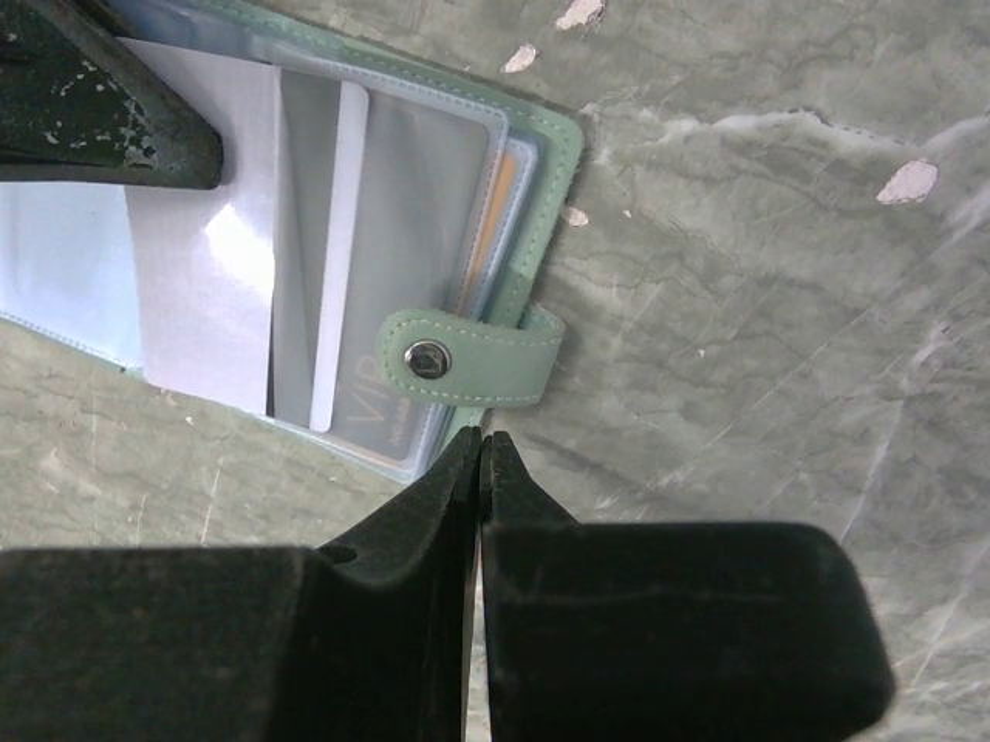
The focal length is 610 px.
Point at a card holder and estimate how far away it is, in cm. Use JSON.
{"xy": [435, 231], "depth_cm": 13.8}
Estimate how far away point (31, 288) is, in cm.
16.5
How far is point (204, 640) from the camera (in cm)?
3.1
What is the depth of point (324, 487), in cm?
18.1
